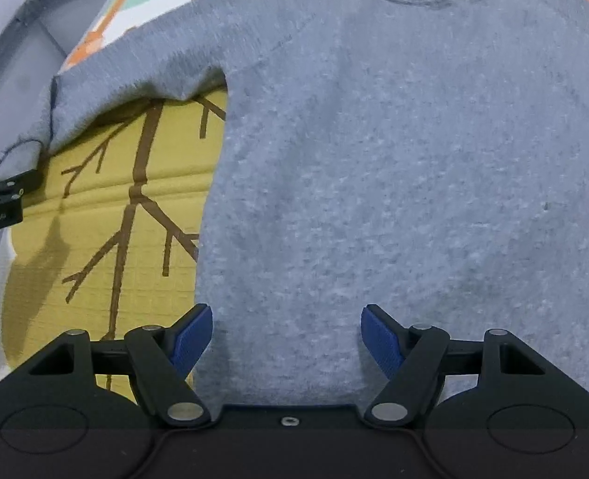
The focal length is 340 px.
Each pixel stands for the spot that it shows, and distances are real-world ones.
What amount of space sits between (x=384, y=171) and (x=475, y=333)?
121 mm

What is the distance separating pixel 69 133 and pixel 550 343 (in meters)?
0.462

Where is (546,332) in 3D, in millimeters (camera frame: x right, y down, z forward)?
(157, 60, 169)

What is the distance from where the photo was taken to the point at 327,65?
258 mm

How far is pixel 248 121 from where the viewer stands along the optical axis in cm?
25.0

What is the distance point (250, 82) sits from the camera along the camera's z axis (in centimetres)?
26.3

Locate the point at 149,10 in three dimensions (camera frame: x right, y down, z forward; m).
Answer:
(-0.224, -0.350, 0.415)

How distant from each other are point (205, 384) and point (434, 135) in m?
0.227

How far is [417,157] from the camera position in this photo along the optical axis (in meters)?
0.226

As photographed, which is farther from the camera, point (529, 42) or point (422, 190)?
point (529, 42)

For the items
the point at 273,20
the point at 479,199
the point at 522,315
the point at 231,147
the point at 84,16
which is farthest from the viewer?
the point at 84,16

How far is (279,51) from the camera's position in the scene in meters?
0.278

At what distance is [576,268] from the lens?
0.177 metres

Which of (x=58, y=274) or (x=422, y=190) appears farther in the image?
(x=58, y=274)

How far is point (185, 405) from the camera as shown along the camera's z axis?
0.058 meters

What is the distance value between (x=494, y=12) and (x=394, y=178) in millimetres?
244

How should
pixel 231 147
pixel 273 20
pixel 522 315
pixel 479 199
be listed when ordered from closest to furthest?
pixel 522 315 → pixel 479 199 → pixel 231 147 → pixel 273 20

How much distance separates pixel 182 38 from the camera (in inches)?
12.91

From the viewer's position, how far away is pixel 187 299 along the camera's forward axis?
0.228m

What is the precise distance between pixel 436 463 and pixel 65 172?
0.384 meters

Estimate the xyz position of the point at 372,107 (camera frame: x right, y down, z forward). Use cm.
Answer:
(6.0, -10.0, 24.8)

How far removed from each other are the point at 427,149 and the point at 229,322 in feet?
0.575
